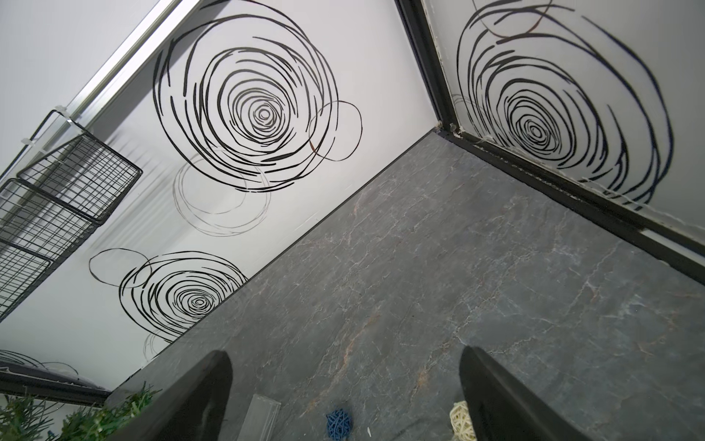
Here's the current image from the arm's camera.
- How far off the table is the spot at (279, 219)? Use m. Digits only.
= 0.052
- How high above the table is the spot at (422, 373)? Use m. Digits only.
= 0.000
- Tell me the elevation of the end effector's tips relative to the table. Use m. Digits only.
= 0.234
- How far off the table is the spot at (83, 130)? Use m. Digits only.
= 0.392
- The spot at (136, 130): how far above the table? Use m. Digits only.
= 0.351
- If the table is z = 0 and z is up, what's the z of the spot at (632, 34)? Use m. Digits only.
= 0.151
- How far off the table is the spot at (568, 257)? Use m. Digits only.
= 0.000
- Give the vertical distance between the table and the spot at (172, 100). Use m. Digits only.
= 0.344
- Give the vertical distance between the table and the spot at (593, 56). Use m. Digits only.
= 0.132
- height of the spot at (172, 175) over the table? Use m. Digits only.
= 0.267
